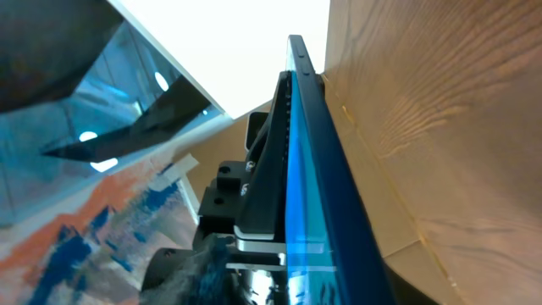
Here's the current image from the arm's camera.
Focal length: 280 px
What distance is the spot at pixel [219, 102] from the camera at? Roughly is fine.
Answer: 828 millimetres
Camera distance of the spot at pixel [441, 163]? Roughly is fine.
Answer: 493 millimetres
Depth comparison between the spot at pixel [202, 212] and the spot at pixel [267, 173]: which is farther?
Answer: the spot at pixel [202, 212]
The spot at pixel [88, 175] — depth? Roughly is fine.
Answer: 973 millimetres
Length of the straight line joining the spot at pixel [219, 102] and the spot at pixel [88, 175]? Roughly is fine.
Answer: 568 millimetres
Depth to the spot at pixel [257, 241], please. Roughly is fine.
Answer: 133 millimetres
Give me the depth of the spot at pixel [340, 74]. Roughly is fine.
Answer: 780 millimetres
